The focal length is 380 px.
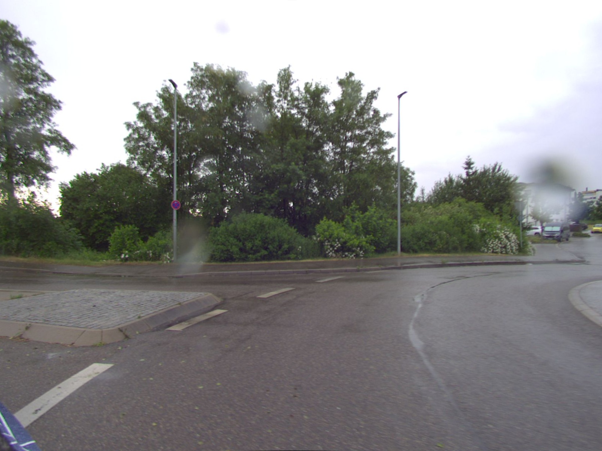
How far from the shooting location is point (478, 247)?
73.8 ft

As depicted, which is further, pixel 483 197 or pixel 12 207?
pixel 483 197

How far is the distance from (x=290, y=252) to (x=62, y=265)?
985cm

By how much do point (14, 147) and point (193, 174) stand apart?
381 inches

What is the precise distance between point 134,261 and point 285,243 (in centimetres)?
723

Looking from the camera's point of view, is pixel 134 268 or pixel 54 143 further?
pixel 54 143

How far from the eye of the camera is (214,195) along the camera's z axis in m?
19.1

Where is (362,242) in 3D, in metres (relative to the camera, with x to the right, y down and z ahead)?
(2.85, 0.79, 17.55)

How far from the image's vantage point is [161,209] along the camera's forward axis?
2317cm

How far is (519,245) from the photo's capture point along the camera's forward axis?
2330cm

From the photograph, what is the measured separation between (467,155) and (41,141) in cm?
3401

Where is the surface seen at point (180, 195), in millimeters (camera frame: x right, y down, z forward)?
(-6467, -1561, 20044)

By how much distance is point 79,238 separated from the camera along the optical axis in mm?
19150

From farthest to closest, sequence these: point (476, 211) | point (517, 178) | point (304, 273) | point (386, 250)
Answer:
point (517, 178)
point (476, 211)
point (386, 250)
point (304, 273)

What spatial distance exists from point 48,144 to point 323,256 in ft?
56.9

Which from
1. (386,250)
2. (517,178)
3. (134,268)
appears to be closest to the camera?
(134,268)

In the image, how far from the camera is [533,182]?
72.4 meters

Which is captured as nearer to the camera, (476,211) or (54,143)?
(54,143)

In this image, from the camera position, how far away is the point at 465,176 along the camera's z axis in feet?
127

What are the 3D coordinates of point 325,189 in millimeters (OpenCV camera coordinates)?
(1427, -2058, 21877)

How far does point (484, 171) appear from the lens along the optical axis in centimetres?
3556

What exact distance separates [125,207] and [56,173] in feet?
17.8

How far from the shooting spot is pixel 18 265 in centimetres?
1536
